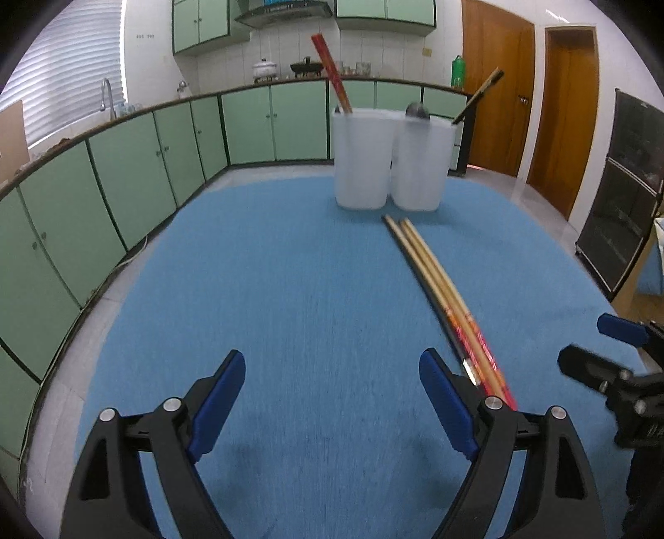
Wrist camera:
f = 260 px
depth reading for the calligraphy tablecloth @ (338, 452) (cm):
Not found
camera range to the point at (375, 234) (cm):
27
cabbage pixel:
Not found
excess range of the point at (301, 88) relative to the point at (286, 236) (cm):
130
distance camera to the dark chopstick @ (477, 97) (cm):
19
